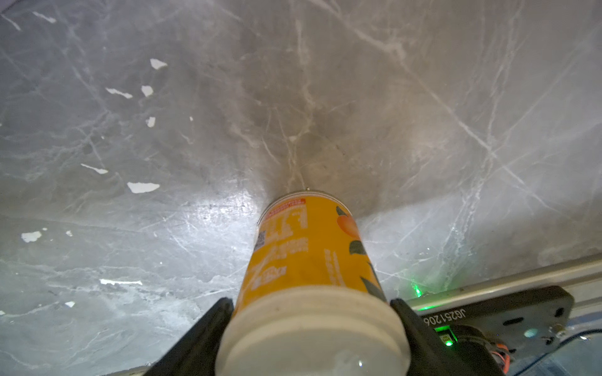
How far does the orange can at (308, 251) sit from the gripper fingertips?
approx 32 millimeters

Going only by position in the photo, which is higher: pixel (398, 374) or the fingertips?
the fingertips

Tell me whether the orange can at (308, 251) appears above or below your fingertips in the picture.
above

